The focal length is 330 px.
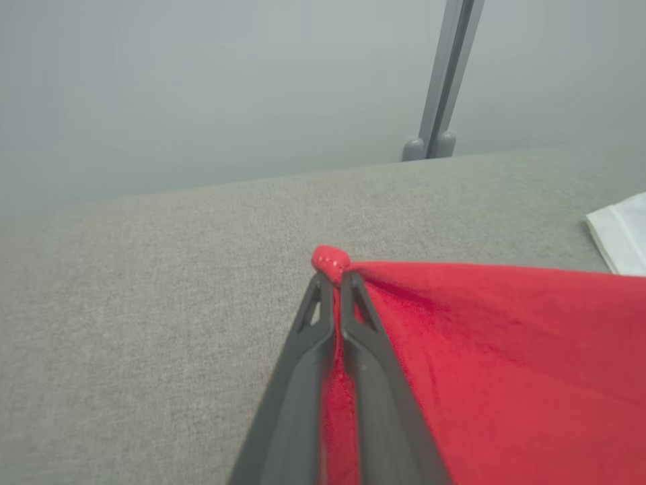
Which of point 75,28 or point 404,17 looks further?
point 404,17

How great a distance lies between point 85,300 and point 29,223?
12.4cm

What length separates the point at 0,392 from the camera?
157 millimetres

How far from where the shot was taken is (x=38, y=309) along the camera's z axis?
19.4cm

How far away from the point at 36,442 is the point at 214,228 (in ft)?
0.495

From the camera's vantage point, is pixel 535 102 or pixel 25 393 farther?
pixel 535 102

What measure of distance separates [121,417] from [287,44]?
482 millimetres

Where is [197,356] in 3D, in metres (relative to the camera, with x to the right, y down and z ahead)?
(-0.062, 0.057, 0.166)

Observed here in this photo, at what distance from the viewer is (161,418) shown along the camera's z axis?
144mm

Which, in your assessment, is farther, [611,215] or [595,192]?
[595,192]

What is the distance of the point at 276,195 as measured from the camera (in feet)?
0.927

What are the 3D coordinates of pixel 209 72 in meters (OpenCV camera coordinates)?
(-0.156, -0.236, 0.475)

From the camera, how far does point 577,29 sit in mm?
535

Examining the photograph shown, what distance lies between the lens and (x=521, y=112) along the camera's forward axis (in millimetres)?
631

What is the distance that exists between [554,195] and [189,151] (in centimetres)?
50.5

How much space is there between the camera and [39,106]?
457 millimetres

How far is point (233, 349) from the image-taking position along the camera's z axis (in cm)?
16.7

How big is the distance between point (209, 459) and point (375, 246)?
14.8 centimetres

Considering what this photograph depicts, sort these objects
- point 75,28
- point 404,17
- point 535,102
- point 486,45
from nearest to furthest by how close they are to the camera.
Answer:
1. point 75,28
2. point 404,17
3. point 486,45
4. point 535,102

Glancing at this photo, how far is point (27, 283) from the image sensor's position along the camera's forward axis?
211 mm

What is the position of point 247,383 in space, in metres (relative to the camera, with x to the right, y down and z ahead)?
(-0.035, 0.066, 0.154)

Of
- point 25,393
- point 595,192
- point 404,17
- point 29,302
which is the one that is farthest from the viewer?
point 404,17

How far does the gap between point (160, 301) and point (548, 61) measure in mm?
718
